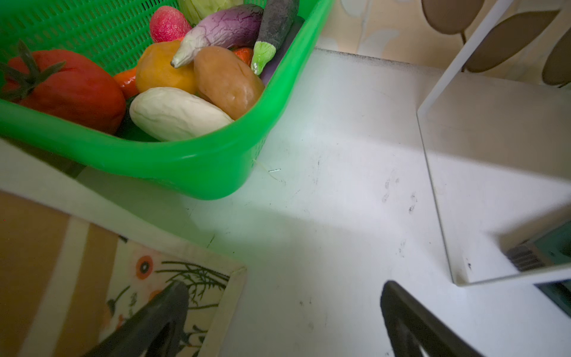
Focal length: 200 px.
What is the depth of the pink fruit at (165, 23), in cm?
25.0
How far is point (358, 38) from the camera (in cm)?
35.4
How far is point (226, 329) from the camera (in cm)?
13.0
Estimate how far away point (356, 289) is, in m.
0.150
